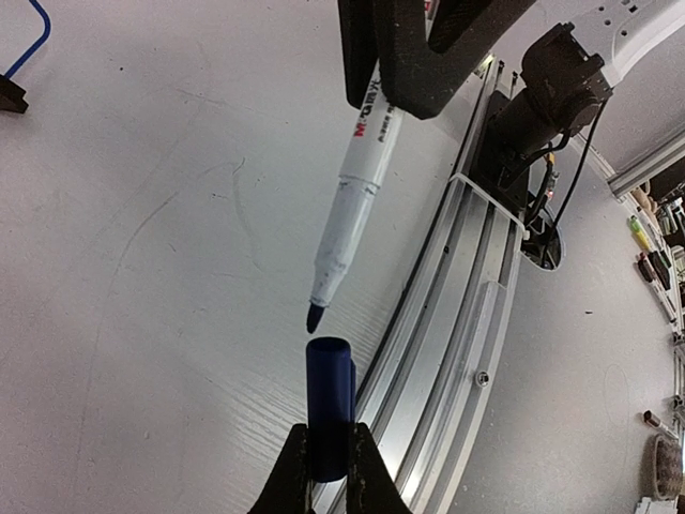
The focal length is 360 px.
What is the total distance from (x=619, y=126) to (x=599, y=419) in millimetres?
452

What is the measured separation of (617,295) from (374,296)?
35.9 cm

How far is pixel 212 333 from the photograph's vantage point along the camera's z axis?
0.199 meters

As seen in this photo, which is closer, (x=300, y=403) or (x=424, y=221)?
(x=300, y=403)

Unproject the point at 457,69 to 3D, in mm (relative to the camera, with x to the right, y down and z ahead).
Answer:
(29, -43, 76)

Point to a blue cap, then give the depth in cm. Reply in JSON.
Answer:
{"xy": [329, 412], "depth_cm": 8.5}

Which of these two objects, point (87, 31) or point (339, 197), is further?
point (87, 31)

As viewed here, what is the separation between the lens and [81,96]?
22.3cm

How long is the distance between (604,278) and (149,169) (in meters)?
0.494

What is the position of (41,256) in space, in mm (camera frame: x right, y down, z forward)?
(-178, 4, 173)

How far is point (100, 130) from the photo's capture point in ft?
0.721

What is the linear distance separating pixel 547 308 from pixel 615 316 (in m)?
0.159

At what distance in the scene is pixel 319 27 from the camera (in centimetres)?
36.8

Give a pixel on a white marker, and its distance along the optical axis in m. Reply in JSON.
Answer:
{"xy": [351, 203], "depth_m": 0.078}

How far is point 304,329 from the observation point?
0.725ft

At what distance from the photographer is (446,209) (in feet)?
0.986

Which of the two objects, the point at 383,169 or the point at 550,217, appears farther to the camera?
the point at 550,217

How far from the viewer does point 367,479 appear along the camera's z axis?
0.065 m

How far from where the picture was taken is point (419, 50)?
7.0 cm
